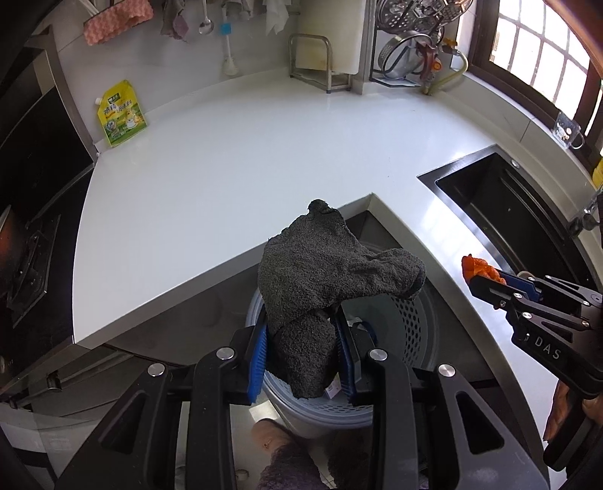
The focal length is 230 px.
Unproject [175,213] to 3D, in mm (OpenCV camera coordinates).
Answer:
(-180, -56, 292)

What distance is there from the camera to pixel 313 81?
1.743ft

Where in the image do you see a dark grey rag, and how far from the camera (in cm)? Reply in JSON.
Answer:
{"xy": [324, 275], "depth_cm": 10.4}

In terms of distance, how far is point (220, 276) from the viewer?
265mm

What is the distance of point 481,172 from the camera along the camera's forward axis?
1.434ft

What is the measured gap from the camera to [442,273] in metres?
0.242

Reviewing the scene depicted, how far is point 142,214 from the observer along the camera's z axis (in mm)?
296

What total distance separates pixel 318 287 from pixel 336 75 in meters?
0.667

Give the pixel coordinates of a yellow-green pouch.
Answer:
(121, 113)

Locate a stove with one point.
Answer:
(31, 242)

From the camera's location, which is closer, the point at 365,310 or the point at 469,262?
the point at 469,262

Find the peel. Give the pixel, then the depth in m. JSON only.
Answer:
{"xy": [481, 268], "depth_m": 0.150}

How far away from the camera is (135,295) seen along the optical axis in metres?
0.227

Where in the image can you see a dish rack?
(411,45)

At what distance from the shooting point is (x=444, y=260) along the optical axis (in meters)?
0.245

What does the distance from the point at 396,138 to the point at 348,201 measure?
21.9cm

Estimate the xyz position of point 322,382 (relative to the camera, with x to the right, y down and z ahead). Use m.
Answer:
(0.009, 0.056, 0.088)

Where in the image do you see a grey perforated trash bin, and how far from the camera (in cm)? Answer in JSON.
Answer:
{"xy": [407, 320], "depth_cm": 34.8}

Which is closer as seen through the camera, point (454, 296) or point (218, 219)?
point (454, 296)

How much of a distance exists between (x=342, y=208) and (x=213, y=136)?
309 millimetres

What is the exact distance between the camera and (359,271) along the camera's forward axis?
106 mm

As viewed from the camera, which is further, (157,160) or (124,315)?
(157,160)

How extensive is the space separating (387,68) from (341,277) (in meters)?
0.608
